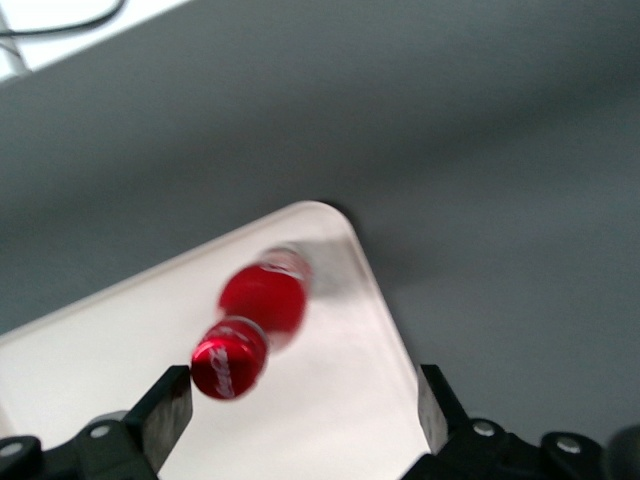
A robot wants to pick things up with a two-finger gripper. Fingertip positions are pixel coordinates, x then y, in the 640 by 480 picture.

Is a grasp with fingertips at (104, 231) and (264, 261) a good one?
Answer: No

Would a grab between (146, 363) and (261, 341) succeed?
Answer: No

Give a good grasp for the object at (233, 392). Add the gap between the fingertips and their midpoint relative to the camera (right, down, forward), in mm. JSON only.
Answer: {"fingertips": [[199, 304], [291, 369]], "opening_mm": 49, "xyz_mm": [-35, 42, 168]}

